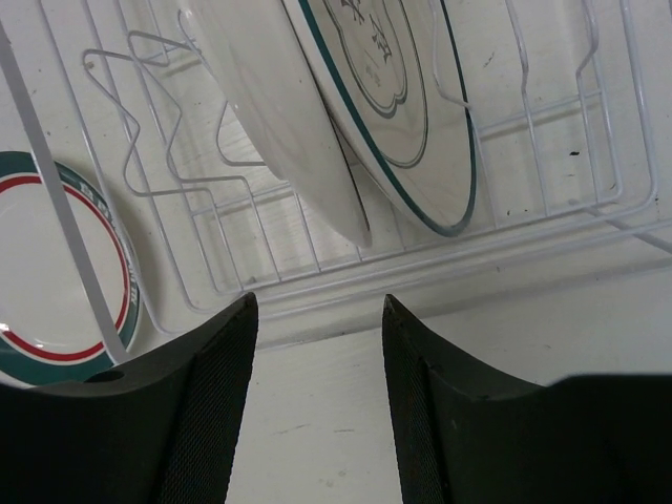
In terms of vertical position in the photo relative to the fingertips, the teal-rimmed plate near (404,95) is further up.
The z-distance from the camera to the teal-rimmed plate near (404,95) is 198 millimeters.
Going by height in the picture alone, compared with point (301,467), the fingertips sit higher.
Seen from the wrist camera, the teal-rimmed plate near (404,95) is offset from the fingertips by 39 millimeters right.
